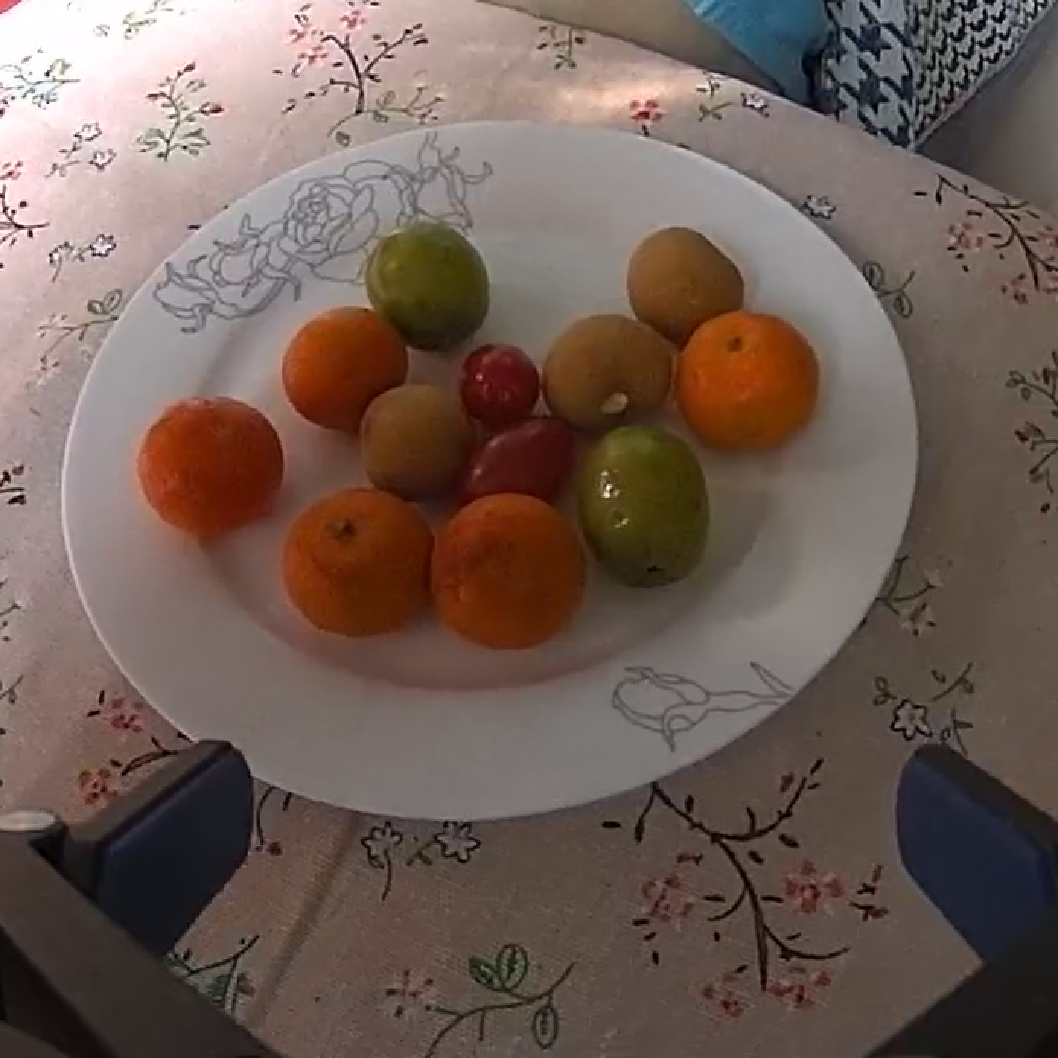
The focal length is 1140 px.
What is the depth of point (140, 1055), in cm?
5.7
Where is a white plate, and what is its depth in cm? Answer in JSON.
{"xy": [423, 722], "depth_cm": 22.3}
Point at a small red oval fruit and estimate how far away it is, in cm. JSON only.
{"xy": [525, 454], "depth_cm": 24.5}
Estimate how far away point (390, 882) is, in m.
0.213
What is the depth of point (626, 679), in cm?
22.5
